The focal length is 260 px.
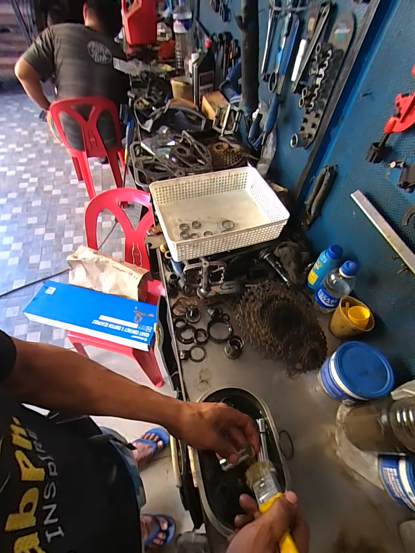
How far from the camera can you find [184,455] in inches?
25.48

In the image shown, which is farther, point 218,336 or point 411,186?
point 218,336

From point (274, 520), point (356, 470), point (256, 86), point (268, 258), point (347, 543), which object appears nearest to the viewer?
point (274, 520)

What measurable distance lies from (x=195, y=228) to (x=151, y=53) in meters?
1.65

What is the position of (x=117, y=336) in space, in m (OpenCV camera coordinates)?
(-0.334, 0.224, 0.976)

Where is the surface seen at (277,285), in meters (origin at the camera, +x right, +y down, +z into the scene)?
(0.179, 0.024, 0.669)

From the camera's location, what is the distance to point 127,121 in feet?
3.99

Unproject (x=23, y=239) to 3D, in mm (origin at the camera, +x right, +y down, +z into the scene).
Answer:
(-1265, -253, 1806)

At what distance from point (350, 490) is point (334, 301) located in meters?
0.35

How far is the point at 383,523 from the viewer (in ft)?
1.46

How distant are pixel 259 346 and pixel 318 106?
569 mm

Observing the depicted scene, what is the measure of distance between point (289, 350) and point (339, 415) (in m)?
0.15

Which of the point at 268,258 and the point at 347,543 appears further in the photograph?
the point at 268,258

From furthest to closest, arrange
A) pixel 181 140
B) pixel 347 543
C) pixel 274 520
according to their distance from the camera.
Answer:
1. pixel 181 140
2. pixel 347 543
3. pixel 274 520

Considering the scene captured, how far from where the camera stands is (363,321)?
1.768 ft

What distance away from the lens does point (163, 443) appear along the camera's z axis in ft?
3.88

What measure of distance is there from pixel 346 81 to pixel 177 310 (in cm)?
60.0

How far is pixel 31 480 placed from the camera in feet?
0.76

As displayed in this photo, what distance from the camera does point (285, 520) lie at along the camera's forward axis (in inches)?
12.43

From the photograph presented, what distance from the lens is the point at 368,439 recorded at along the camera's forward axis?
1.478ft

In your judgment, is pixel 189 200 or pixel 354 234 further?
pixel 189 200

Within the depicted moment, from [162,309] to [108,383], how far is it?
50.7 centimetres

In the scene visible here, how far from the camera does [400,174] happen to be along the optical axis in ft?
1.44
